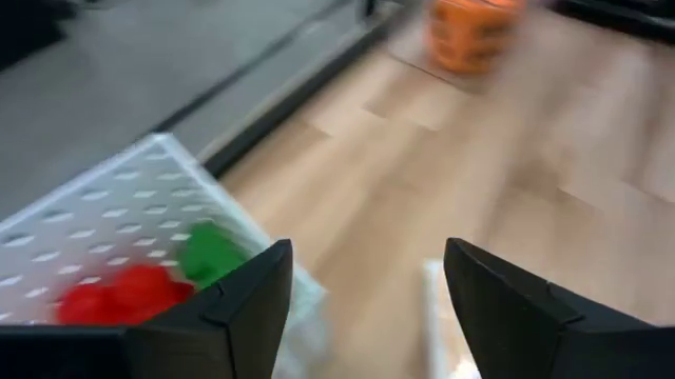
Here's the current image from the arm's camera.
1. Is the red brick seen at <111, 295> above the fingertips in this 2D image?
No.
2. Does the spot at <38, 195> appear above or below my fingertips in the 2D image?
The spot at <38, 195> appears above the fingertips in the 2D image.
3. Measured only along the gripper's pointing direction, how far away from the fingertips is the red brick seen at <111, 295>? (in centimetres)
In the gripper's forward direction, the gap from the tips to the red brick seen at <111, 295> measures 8.0 centimetres.
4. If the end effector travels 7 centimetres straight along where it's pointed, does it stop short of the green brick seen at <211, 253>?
yes
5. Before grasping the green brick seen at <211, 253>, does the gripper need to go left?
yes
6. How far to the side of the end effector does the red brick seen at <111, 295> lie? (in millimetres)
The lateral move that lines the hand up with the red brick seen at <111, 295> is 154 millimetres to the left.
